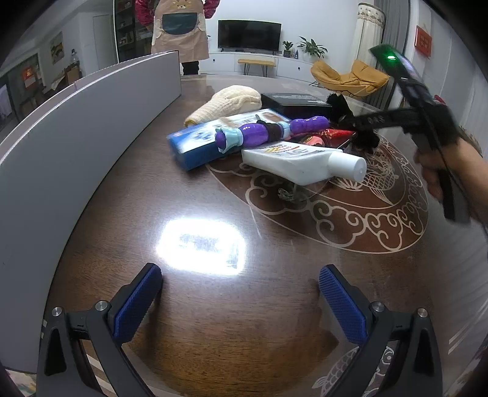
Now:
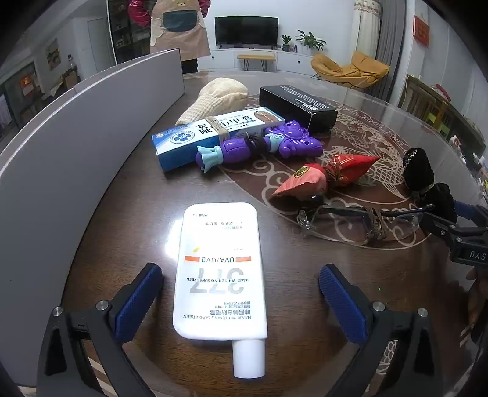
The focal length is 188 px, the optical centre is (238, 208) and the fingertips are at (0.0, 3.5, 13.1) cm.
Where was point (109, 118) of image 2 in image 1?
[107, 116]
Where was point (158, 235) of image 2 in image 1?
[144, 228]
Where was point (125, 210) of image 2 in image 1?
[115, 204]
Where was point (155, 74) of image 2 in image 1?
[154, 75]
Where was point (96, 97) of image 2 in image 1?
[97, 95]
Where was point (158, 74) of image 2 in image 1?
[157, 75]
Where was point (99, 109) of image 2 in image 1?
[99, 106]
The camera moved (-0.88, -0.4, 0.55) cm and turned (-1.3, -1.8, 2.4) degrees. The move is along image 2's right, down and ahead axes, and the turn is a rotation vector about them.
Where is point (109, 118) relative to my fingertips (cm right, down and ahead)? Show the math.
Match in image 1: (107, 116)
Lens distortion: too large to triangulate
Depth by eye ≈ 14.5 cm
Right of the camera ≈ -13.5 cm
Down from the camera ≈ -9.3 cm
From the fingertips = (right, down, depth) - fingertips = (-13.5, -9.3, 14.5) - (0.0, 3.5, 13.1) = (-13.5, -12.8, 1.4) cm
Is that point where the fingertips would close? no
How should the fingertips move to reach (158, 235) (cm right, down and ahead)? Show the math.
Match in image 1: (144, 228)
Lens distortion: small
Corrected for the turn = (144, 228) rotated by (1.3, 1.8, -2.4) degrees = (152, 227)
Shift in y = 227 - 235 = -8 px, too small to triangulate
Depth by eye ≈ 13.0 cm
Right of the camera ≈ -6.0 cm
Down from the camera ≈ 2.0 cm
From the fingertips = (right, down, depth) - fingertips = (-6.0, 2.0, 13.0) - (0.0, 3.5, 13.1) = (-6.0, -1.5, -0.1) cm
Is that point where the fingertips would close? no
